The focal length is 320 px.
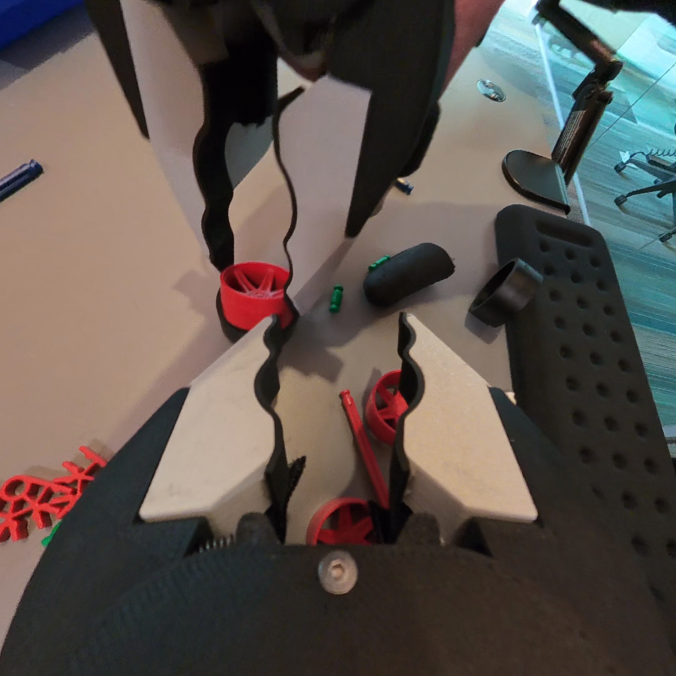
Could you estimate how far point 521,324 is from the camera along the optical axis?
0.218 m

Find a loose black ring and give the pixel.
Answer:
[504, 292]

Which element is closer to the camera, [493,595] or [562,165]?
[493,595]

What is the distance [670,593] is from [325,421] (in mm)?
198

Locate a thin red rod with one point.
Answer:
(362, 443)

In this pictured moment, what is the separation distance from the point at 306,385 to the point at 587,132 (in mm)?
402

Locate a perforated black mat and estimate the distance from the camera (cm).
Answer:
(587,360), 20.7 cm

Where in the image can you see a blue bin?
(6,9)

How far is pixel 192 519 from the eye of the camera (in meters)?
0.059

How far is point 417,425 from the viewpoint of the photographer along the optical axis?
0.078 meters

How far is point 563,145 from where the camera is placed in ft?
1.131

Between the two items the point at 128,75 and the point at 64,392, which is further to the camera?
the point at 64,392

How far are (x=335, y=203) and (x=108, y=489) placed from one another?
0.305ft

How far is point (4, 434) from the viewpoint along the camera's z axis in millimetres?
135

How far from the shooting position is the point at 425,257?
20.2cm

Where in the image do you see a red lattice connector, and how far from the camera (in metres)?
(30, 501), 0.124 metres

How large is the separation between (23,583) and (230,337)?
0.124 meters

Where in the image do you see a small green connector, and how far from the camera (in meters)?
(335,297), 0.196 meters

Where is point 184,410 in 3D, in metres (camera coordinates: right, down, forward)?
(-0.040, 0.019, 0.083)

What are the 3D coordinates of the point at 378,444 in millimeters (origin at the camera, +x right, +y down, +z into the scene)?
(23, 58, 173)

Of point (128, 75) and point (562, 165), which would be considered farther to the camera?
point (562, 165)

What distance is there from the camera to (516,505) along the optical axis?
0.198 feet

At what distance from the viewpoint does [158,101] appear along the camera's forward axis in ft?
0.339
